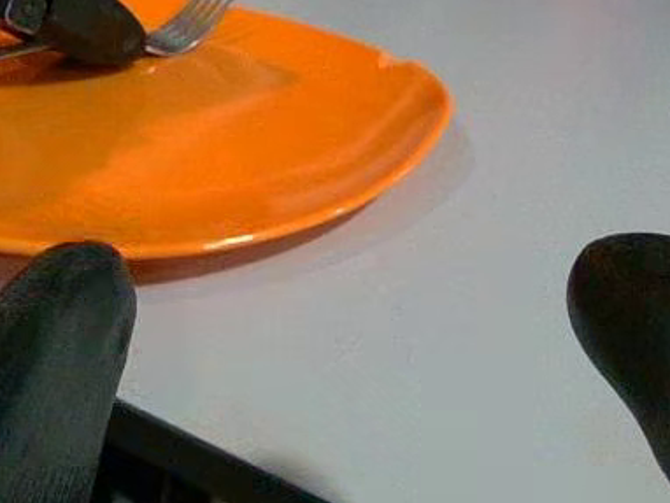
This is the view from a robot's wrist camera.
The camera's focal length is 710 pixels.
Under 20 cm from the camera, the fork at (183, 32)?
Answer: No
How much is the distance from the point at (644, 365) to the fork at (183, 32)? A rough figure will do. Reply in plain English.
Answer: 28 cm
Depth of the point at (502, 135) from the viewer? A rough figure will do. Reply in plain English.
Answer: Close to 29 cm.
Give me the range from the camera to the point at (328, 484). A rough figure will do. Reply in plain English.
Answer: Roughly 15 cm.
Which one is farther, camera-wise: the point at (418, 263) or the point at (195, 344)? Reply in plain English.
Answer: I think the point at (418, 263).
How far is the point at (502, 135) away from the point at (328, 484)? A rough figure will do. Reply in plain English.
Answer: Somewhere around 18 cm.
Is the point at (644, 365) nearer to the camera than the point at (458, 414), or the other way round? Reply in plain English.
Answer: Closer: the point at (644, 365)
